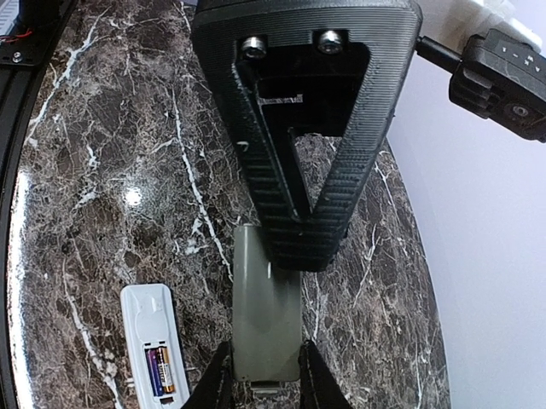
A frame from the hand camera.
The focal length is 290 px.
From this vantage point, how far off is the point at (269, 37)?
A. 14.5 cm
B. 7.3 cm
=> B
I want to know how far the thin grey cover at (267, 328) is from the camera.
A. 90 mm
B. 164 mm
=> A
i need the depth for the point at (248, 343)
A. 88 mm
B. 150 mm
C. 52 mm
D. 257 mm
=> A
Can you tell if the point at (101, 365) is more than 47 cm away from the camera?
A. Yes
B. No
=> B
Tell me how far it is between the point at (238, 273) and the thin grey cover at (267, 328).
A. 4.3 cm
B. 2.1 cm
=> B
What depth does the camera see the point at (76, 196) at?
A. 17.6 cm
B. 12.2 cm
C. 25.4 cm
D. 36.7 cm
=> C
